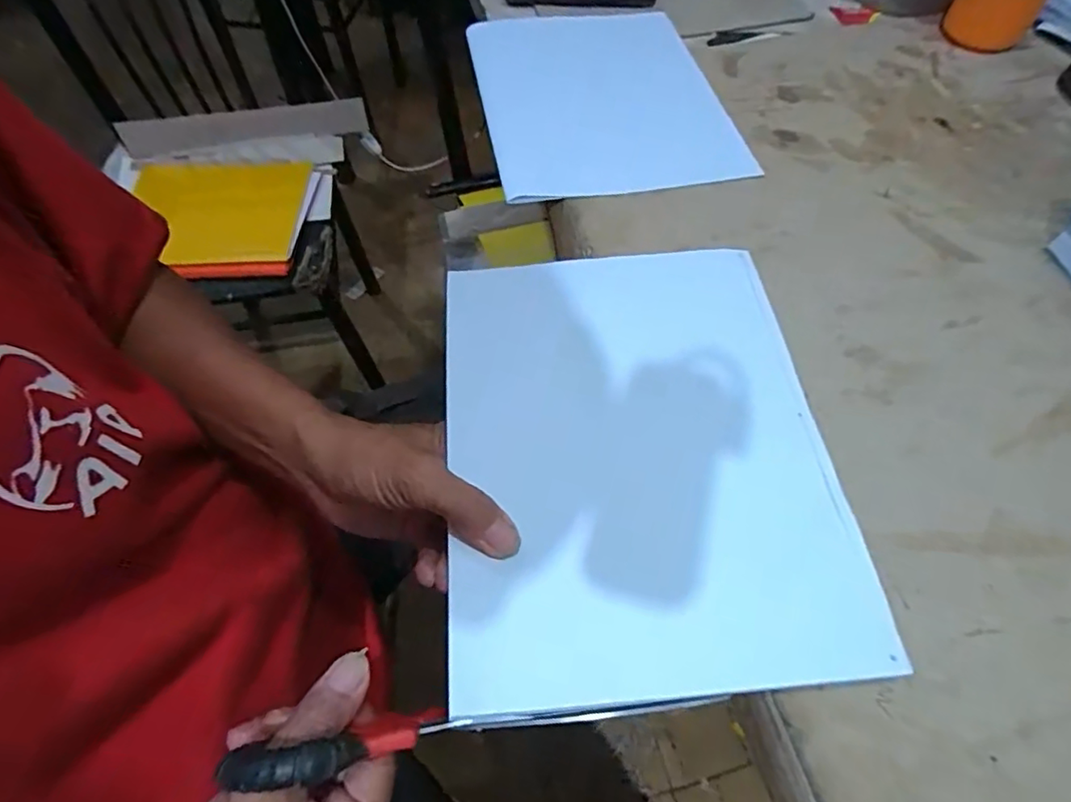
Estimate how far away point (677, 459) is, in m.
0.33
